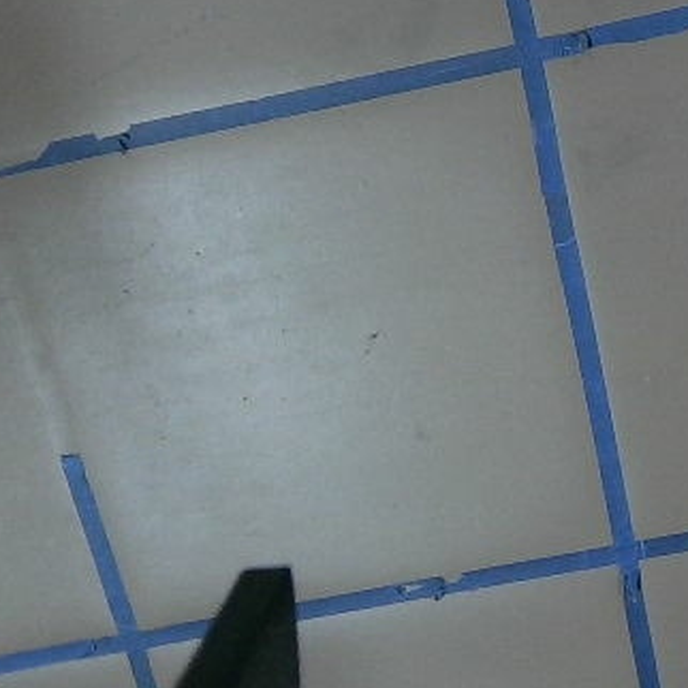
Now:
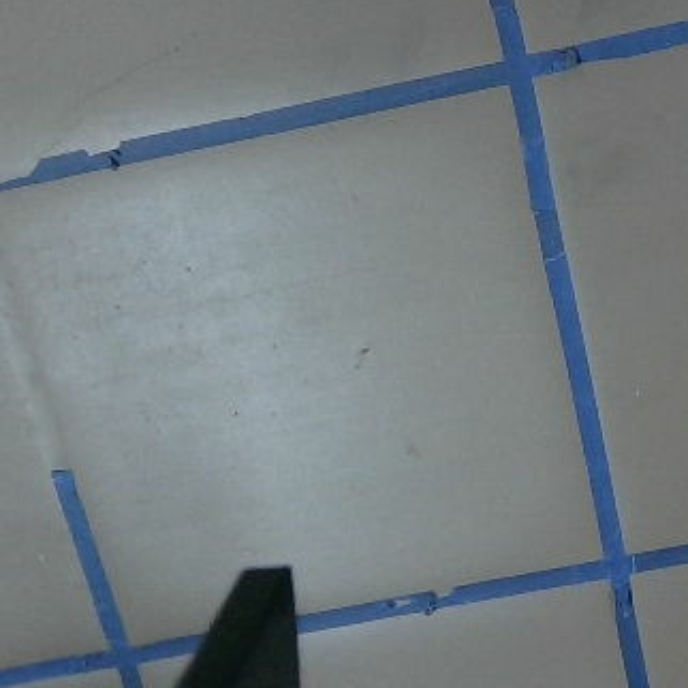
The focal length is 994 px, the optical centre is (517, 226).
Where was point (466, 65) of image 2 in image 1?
[477, 48]
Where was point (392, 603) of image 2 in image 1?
[400, 589]
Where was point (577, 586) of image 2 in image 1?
[587, 572]
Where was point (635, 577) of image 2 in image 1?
[644, 563]
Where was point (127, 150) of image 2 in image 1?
[136, 133]
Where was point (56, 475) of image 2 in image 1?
[65, 460]
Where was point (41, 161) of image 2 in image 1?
[51, 144]
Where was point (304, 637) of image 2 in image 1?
[312, 625]
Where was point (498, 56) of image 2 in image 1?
[510, 39]
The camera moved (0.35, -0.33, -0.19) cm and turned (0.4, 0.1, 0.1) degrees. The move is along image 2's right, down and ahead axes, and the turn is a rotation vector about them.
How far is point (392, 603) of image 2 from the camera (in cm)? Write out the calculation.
Same point in image 1: (400, 589)
Lens distortion: small
Without the rotation = (400, 589) rotated by (-0.4, -0.1, -0.1) degrees = (399, 597)
Parallax in x = 399 - 392 = 7 px, too small to triangulate
Estimated depth ≈ 48.2 cm
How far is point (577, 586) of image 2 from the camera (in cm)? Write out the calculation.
Same point in image 1: (587, 572)
Lens distortion: small
Without the rotation = (587, 572) rotated by (-0.4, -0.1, -0.1) degrees = (586, 580)
Parallax in x = 586 - 577 = 9 px, too small to triangulate
Estimated depth ≈ 48.0 cm
